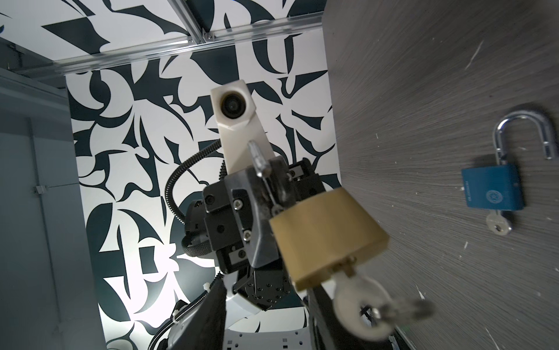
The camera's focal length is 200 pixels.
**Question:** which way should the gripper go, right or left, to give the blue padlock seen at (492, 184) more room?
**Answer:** Left.

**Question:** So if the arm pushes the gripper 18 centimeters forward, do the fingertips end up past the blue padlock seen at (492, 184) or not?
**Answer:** Yes.

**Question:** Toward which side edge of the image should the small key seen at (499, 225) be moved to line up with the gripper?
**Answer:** Left.

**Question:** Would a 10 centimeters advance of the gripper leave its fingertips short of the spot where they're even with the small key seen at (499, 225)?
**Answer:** No.

